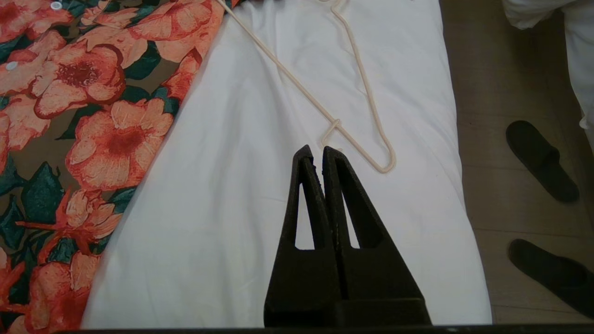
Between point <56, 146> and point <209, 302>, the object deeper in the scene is point <56, 146>.
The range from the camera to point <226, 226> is 27 centimeters.
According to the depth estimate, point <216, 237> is 26 centimeters from the camera.
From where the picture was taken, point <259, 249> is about 26 centimeters away.
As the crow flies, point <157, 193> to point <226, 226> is 7 centimeters.
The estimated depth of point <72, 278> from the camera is 25 centimeters.
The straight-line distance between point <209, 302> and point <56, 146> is 22 centimeters.
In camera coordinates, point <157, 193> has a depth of 28 centimeters.
